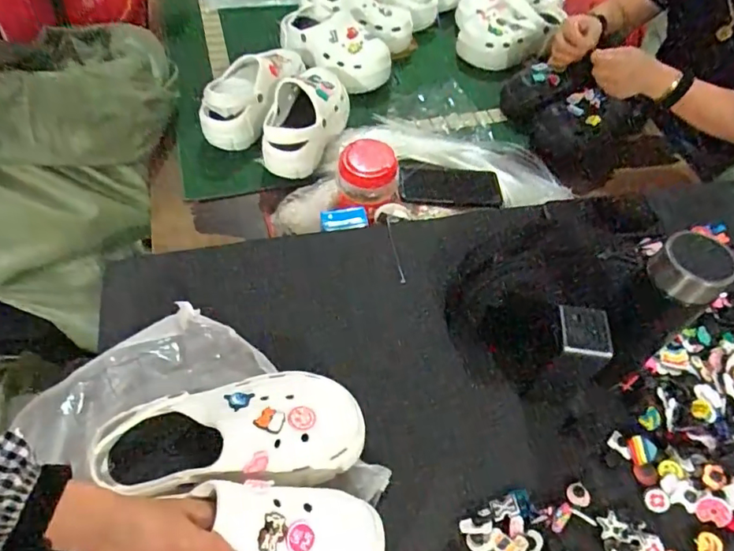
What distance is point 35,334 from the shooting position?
920 millimetres

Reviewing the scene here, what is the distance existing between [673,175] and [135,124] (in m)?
0.922

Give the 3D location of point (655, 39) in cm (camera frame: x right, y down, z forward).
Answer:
(62.4, -51.2, 115.0)

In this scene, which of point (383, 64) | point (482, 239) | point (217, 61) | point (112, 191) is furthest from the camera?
point (217, 61)

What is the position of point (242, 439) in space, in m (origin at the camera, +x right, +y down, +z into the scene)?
(-0.108, 0.141, 0.444)

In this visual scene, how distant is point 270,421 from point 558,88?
813mm

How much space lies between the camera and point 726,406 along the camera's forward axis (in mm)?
570

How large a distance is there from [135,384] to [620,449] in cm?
52.1

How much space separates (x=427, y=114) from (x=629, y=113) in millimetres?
358

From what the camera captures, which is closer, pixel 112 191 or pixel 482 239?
pixel 482 239

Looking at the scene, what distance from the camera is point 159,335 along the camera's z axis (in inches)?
22.91

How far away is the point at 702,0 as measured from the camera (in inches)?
40.86

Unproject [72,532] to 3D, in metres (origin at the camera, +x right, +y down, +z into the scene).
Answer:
(-0.217, 0.189, 0.376)

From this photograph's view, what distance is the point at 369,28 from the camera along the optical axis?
1056mm

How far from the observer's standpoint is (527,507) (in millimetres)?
515

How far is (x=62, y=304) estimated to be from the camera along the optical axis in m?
0.866

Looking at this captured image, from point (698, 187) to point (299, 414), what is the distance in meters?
0.875

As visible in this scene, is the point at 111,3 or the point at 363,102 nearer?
the point at 363,102

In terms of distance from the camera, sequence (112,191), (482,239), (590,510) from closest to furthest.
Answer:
(590,510) < (482,239) < (112,191)

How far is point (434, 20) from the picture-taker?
3.785 ft

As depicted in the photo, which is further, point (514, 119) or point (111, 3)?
point (111, 3)

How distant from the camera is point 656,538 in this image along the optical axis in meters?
0.507

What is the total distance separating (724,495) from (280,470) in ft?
1.450
